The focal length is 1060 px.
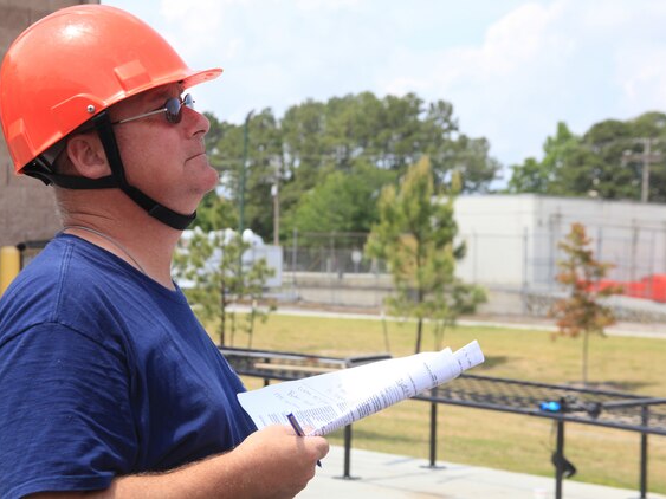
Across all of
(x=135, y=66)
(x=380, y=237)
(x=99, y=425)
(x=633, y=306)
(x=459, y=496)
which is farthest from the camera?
(x=633, y=306)

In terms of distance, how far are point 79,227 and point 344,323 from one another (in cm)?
3790

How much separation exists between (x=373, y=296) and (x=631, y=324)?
45.4ft

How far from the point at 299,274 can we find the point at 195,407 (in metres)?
60.9

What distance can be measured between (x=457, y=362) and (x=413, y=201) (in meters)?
26.2

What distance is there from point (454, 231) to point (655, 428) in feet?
71.5

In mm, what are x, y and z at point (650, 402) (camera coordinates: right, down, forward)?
(2153, 1040, 7193)

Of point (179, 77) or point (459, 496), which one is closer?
point (179, 77)

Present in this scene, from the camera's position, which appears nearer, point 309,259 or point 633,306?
point 633,306

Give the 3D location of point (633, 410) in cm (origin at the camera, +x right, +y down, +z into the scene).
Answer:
(213, 115, 752)

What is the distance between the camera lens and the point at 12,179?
28.7 feet

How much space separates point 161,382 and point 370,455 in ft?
26.3

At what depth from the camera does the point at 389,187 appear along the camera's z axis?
29.2m

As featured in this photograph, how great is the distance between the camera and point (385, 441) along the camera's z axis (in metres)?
13.1

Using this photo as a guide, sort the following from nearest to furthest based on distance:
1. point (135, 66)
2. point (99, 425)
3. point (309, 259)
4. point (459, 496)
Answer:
point (99, 425) → point (135, 66) → point (459, 496) → point (309, 259)

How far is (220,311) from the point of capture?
2096 cm

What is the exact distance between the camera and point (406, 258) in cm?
2869

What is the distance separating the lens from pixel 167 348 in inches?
65.4

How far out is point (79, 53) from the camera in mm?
1789

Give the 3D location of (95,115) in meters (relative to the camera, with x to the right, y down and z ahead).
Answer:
(-0.39, -0.22, 1.75)

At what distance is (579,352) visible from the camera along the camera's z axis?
103ft

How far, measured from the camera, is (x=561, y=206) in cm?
5820

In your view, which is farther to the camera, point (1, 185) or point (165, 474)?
point (1, 185)
